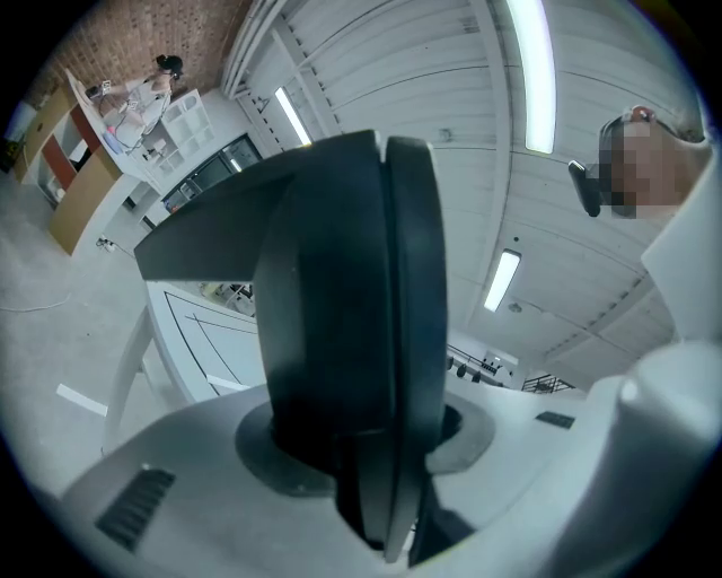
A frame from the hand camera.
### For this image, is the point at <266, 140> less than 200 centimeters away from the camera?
No

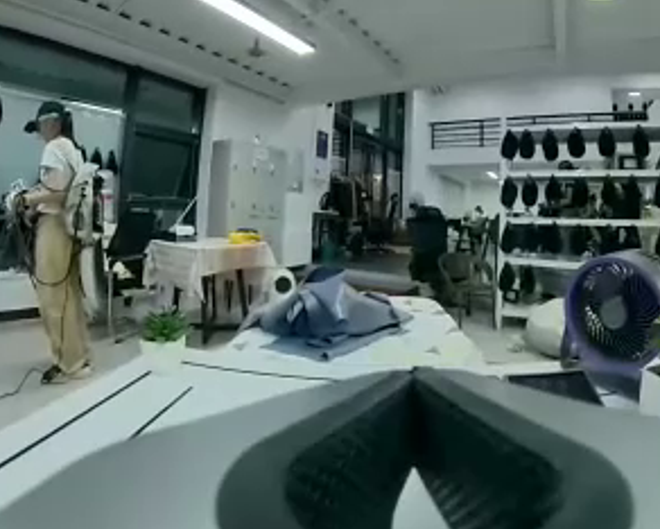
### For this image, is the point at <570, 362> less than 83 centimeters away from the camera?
Yes

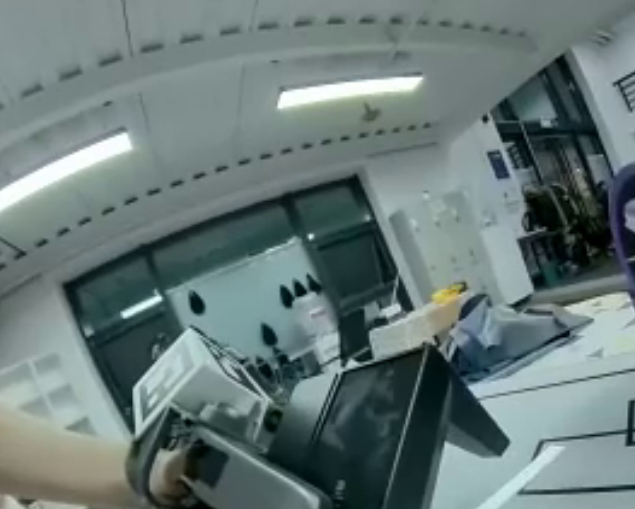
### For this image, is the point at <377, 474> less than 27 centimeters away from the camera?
Yes

